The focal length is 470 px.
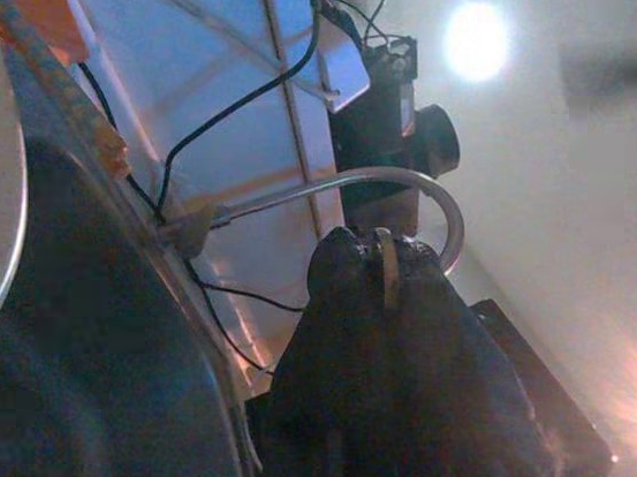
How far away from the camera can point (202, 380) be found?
0.607 meters

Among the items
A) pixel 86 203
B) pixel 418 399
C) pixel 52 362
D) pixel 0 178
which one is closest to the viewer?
pixel 418 399

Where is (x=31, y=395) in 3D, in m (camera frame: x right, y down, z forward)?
(-0.299, 0.164, 0.500)

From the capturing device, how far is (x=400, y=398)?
63 mm

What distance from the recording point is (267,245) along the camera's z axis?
2.247ft

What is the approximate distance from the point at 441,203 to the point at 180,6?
314 mm

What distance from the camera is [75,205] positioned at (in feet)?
1.340

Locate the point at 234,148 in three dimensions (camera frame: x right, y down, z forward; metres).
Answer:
(-0.096, -0.103, 0.538)

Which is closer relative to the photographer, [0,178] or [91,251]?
[0,178]

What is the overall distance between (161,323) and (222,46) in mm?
320

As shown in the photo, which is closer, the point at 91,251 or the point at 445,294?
the point at 445,294

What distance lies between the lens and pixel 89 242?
443 mm

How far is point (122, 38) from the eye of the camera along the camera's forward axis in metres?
0.422

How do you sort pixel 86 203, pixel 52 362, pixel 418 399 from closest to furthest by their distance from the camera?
pixel 418 399
pixel 86 203
pixel 52 362

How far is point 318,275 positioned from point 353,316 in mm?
15

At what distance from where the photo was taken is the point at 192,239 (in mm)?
505

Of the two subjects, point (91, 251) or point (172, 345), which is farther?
point (172, 345)

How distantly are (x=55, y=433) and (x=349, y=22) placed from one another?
0.546 meters

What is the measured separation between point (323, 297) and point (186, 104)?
1.486 feet

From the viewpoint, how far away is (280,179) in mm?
588

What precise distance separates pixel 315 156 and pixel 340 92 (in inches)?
3.97

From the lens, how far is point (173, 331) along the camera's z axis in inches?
22.61

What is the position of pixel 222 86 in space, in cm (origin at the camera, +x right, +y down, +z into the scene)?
(-9.8, -15.4, 47.7)
